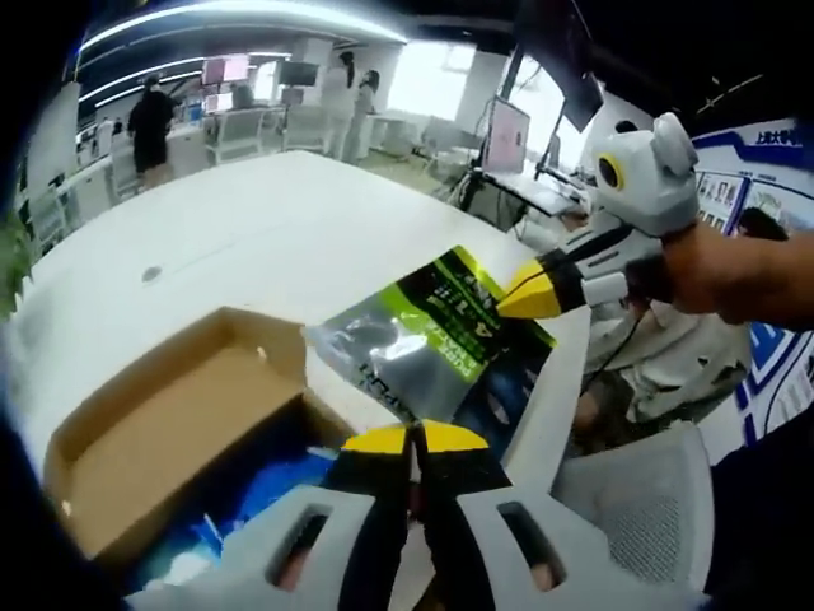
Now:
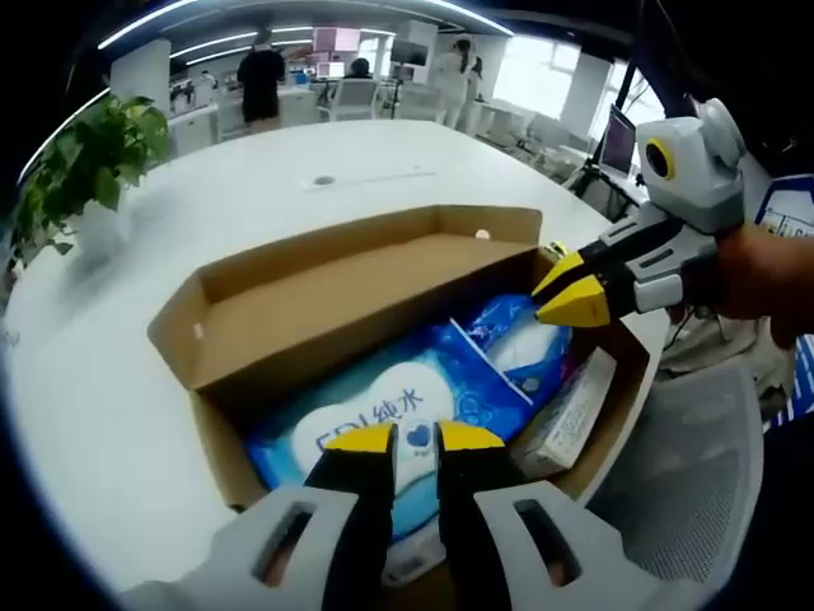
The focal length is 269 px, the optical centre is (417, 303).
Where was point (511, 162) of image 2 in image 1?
[379, 183]
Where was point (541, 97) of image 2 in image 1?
[435, 100]
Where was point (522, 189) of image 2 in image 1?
[380, 220]
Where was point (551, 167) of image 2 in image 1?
[444, 171]
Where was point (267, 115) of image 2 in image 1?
[157, 162]
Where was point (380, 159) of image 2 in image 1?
[216, 223]
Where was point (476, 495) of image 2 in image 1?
on the gripper
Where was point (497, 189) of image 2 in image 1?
[345, 230]
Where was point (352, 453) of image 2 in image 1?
on the gripper
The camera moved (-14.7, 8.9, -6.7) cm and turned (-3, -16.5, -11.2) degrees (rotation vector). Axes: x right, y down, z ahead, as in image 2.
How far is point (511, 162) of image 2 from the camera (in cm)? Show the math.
In image 1: (379, 183)
Lens distortion: too large to triangulate
Depth by eye ≈ 77.0 cm
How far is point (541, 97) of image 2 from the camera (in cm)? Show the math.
In image 1: (435, 100)
Lens distortion: too large to triangulate
Depth by eye ≈ 338.8 cm
